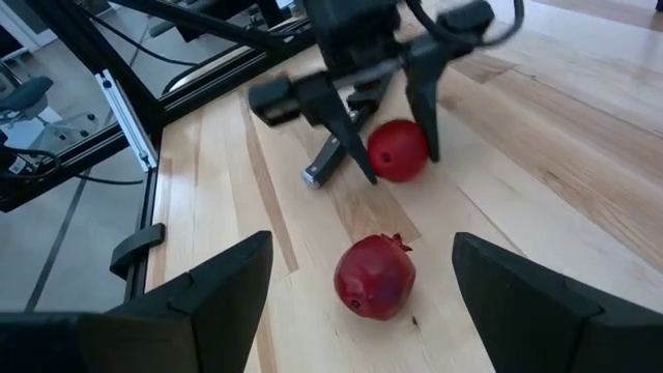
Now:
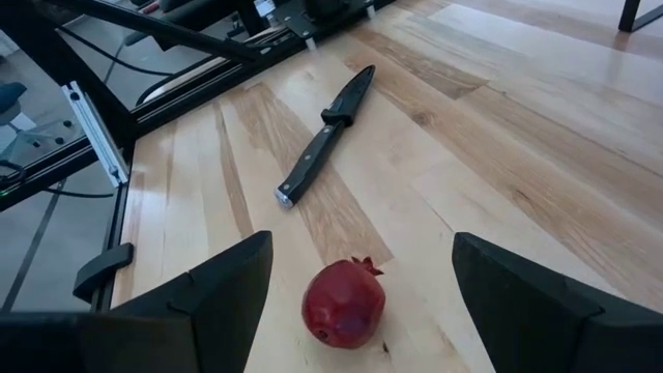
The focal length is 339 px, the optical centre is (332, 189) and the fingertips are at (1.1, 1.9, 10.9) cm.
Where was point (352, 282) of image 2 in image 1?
[384, 255]
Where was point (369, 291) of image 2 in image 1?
[400, 265]
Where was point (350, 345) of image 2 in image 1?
[381, 315]
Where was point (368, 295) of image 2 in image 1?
[399, 268]
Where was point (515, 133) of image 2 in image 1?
[546, 115]
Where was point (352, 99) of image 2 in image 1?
[378, 85]
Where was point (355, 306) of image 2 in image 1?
[388, 277]
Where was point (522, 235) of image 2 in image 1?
[552, 214]
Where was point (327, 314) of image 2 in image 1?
[360, 285]
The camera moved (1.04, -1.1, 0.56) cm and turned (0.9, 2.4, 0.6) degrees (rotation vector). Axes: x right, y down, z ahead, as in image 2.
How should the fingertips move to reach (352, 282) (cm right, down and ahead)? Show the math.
Match in image 1: (384, 255)
Lens distortion: small
Corrected for the turn = (384, 255) rotated by (-0.9, -2.4, -0.6) degrees = (370, 260)
Disparity in y = 260 − 282 = -22 px
Pixels from centre = 260 − 189 = 71 px
Depth = (focal length × move down − pixels from centre × move ahead) / disparity = (339 × (-1.1) − 71 × 0.56) / (-22) = (-372.9 − 39.76) / (-22) = -412.66 / (-22) = 18.8 cm
Right of the camera = (x − centre x) × depth / focal length = (352 − 332) × 18.8 / 339 = 1.1 cm
Down from the camera = (y − centre y) × depth / focal length = (282 − 189) × 18.8 / 339 = 5.2 cm
Offset = (right, down, depth) − fingertips = (1.1, 5.2, 18.8) − (1.1, 1.9, 10.9) = (0.0, 3.3, 7.9) cm
Would closing now pinch that exact spot? no
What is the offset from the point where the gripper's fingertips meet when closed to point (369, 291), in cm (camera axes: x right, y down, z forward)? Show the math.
Match in image 1: (400, 265)
Lens distortion: small
Corrected for the turn = (400, 265) rotated by (-0.9, -2.4, -0.6) degrees = (386, 269)
Disparity in y = 269 − 291 = -22 px
Pixels from centre = 269 − 189 = 80 px
Depth = (focal length × move down − pixels from centre × move ahead) / disparity = (339 × (-1.1) − 80 × 0.56) / (-22) = (-372.9 − 44.8) / (-22) = -417.7 / (-22) = 19.0 cm
Right of the camera = (x − centre x) × depth / focal length = (369 − 332) × 19.0 / 339 = 2.1 cm
Down from the camera = (y − centre y) × depth / focal length = (291 − 189) × 19.0 / 339 = 5.7 cm
Offset = (right, down, depth) − fingertips = (2.1, 5.7, 19.0) − (1.1, 1.9, 10.9) = (1.0, 3.8, 8.1) cm
Would closing now pinch that exact spot? no
